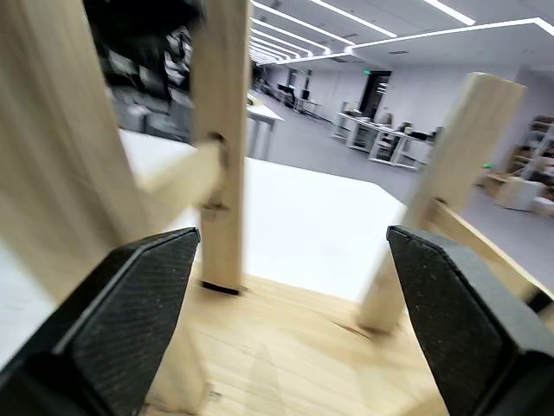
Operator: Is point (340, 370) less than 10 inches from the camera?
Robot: Yes
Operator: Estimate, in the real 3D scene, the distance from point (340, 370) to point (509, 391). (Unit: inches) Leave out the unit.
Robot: 7.1
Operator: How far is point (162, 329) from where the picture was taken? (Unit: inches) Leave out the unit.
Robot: 2.9
